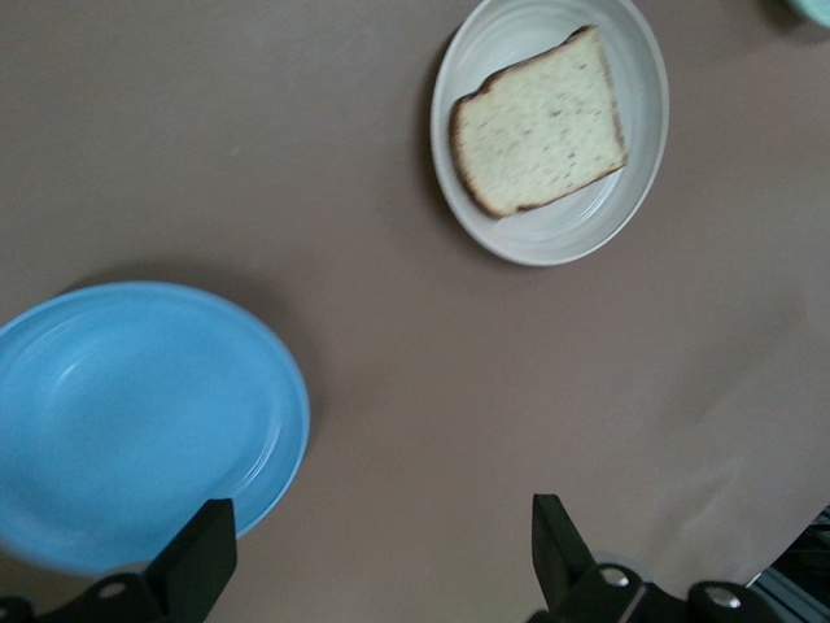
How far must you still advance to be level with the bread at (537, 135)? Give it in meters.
Roughly 0.216 meters.
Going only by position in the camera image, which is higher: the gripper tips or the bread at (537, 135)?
The bread at (537, 135).
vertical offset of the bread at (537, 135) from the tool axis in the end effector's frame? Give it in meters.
Up by 0.176 meters.
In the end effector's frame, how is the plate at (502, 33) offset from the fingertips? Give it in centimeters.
Right by 6.8 centimeters; up by 24.2 centimeters; forward by 20.3 centimeters.
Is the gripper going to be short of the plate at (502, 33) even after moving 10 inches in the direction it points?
No.
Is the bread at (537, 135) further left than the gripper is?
No.
